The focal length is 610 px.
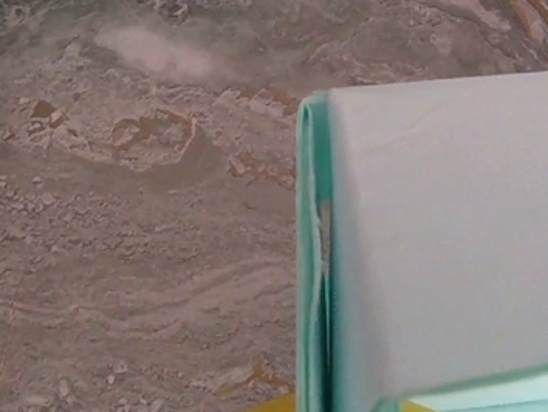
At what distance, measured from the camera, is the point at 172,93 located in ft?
0.55

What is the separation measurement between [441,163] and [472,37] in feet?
0.41

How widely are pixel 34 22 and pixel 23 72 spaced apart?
0.01 meters

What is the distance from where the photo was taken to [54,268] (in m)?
0.16

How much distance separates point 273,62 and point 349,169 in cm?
11.4

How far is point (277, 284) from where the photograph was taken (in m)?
0.15

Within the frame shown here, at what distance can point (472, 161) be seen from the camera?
0.06m

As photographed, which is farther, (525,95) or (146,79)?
(146,79)

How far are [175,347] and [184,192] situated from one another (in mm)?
39

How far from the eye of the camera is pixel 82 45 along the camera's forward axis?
0.17m

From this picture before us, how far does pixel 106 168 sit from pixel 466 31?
0.11 m

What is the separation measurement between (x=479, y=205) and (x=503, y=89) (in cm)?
1.6

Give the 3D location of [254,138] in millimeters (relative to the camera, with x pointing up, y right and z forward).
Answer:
(18, -5, 165)

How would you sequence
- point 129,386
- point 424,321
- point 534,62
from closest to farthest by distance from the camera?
1. point 424,321
2. point 129,386
3. point 534,62

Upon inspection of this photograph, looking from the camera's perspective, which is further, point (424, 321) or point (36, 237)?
point (36, 237)

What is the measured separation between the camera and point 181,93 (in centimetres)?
16.9

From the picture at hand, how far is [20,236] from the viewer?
159mm

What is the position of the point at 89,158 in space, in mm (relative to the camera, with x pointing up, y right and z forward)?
(12, -48, 164)

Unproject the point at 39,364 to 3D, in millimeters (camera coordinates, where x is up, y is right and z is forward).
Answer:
(-38, -56, 150)

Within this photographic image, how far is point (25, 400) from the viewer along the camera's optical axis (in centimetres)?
14.8

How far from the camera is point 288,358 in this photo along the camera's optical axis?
0.15 metres

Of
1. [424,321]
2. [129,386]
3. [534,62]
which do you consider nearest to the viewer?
[424,321]
